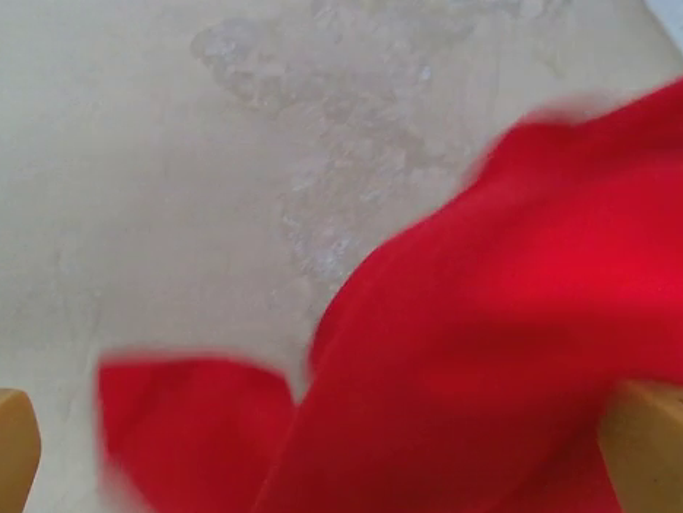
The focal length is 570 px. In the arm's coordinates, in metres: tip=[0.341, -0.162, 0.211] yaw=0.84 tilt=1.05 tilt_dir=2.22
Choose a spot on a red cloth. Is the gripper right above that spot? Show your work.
Red cloth: pixel (607, 252)
Spot straight below the gripper: (174, 500)
Error right in the image ≈ 0.042 m
Error up in the image ≈ 0.023 m
Image right, in the arm's axes = (cos(yaw), sin(yaw)) = (cos(0.84), sin(0.84)) = (0.667, 0.745)
Image up, in the arm's axes = (-sin(yaw), cos(yaw)) = (-0.745, 0.667)
Move = error right × image right + error up × image up = 0.042 × (0.667, 0.745) + 0.023 × (-0.745, 0.667) = (0.011, 0.047) m
Goal = tip + move = (0.341, -0.162) + (0.011, 0.047) = (0.352, -0.115) m
Length of the move = √(0.011² + 0.047²) = 0.048 m
Lined up (within 0.02 m)? 0.048 ≥ 0.02, so no
